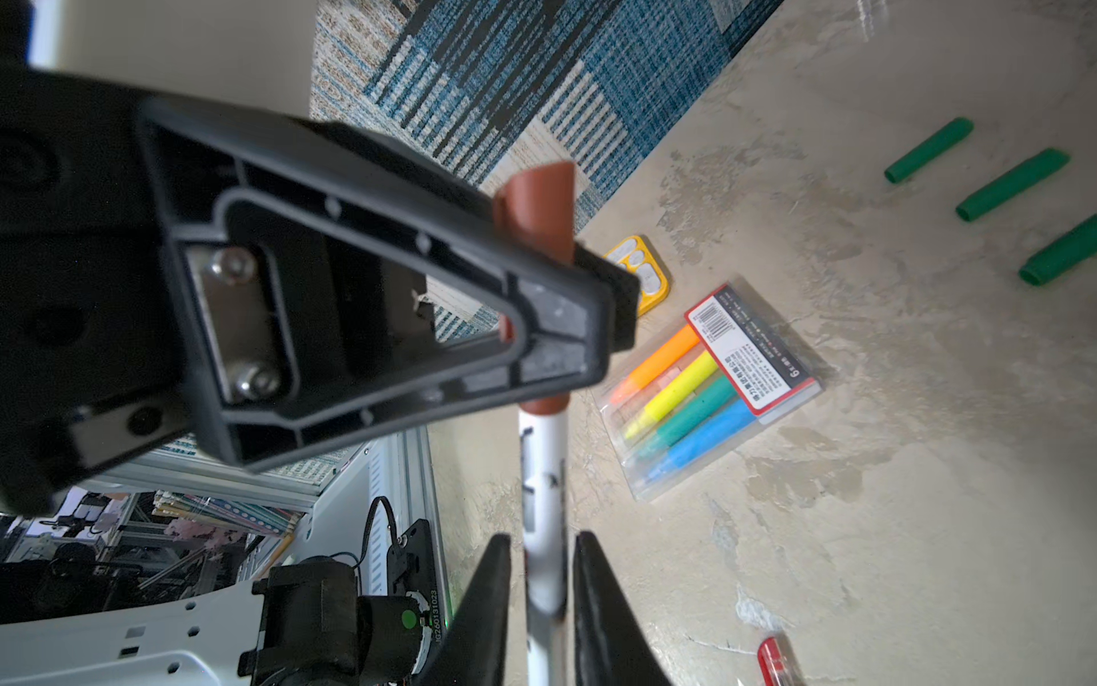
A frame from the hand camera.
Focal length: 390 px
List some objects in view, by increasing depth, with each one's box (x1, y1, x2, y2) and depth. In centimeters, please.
green marker: [884, 117, 974, 184]; 23.8 cm
blue marker: [644, 400, 756, 484]; 25.3 cm
green marker: [636, 374, 736, 461]; 26.2 cm
yellow marker: [624, 351, 718, 441]; 27.9 cm
orange marker: [610, 325, 699, 405]; 29.6 cm

